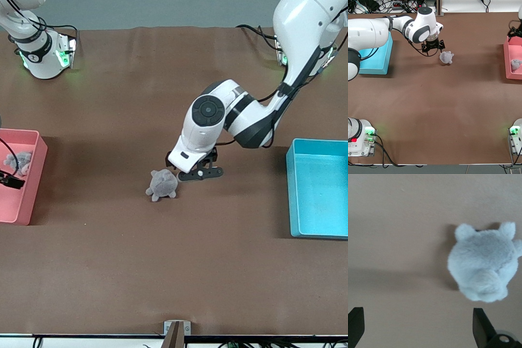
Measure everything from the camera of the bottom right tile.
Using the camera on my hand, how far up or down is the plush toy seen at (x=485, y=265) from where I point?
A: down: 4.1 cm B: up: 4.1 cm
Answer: B
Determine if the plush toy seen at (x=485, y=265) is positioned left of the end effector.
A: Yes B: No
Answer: B
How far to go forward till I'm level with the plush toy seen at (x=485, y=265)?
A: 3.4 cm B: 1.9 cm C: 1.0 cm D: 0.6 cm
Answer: A
